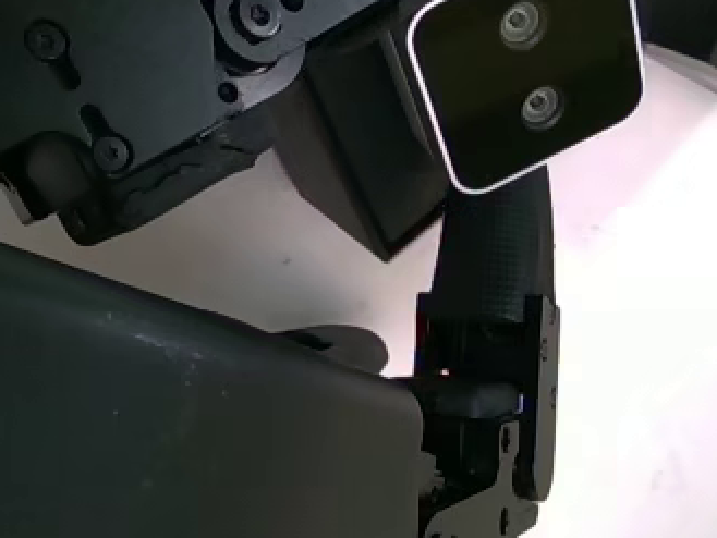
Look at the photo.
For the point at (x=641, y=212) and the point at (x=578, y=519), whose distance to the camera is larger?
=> It's the point at (x=578, y=519).
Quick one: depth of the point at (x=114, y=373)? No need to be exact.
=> I'd say 7 cm.
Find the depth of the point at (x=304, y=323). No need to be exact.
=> Roughly 24 cm.
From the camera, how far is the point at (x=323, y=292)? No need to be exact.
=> About 24 cm.
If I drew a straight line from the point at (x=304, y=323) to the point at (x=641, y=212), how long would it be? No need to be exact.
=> Looks like 15 cm.
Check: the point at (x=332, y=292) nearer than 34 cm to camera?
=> yes
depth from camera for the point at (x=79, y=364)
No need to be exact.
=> 6 cm from the camera.
